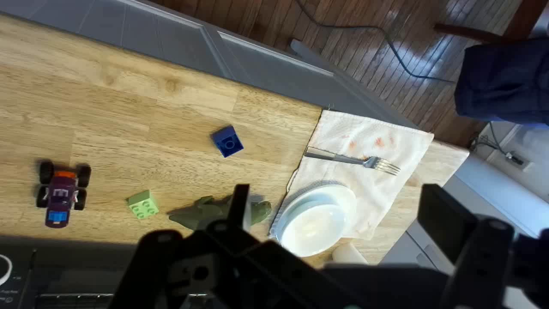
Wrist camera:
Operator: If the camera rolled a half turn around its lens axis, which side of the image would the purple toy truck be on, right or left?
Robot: Right.
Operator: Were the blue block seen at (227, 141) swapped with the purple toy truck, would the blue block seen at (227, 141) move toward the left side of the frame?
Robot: Yes.
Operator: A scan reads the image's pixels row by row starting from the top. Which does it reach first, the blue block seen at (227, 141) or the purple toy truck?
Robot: The blue block.
